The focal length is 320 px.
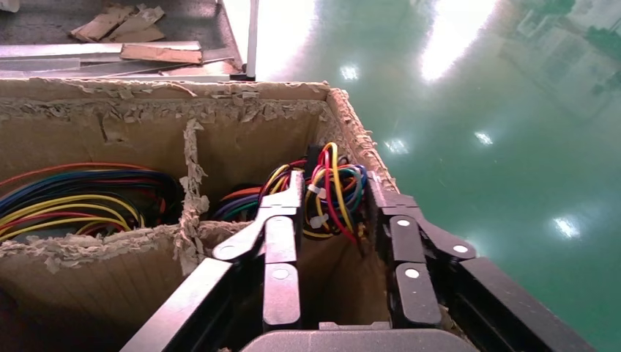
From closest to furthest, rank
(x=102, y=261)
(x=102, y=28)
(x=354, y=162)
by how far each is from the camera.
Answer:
1. (x=102, y=261)
2. (x=354, y=162)
3. (x=102, y=28)

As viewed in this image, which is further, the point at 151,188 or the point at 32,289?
the point at 151,188

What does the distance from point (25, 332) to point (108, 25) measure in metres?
1.252

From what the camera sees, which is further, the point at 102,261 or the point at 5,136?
the point at 5,136

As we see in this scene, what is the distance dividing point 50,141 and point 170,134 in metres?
0.065

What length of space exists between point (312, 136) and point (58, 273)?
0.166 m

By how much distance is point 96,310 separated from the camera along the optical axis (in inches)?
6.66

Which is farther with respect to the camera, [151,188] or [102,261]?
[151,188]

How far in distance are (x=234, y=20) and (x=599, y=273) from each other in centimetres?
193.3

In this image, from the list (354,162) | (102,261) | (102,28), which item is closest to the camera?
(102,261)

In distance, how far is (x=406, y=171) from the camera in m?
1.635

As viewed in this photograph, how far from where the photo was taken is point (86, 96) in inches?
6.92

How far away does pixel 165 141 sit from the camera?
20.8cm

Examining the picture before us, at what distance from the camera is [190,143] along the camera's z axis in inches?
7.34

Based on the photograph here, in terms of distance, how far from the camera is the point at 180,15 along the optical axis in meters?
1.255

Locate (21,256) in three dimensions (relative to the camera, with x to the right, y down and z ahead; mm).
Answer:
(-122, 32, 132)

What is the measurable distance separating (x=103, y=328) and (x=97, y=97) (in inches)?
5.26

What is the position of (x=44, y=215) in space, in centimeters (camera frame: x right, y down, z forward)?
(-15.9, 2.1, 18.7)

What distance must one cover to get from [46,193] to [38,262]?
81 mm

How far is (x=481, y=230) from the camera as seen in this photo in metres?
1.468

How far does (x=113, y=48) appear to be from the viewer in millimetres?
1013

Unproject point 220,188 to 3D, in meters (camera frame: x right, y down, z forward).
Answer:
(-0.073, 0.007, 0.250)

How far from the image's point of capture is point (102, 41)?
1041 millimetres
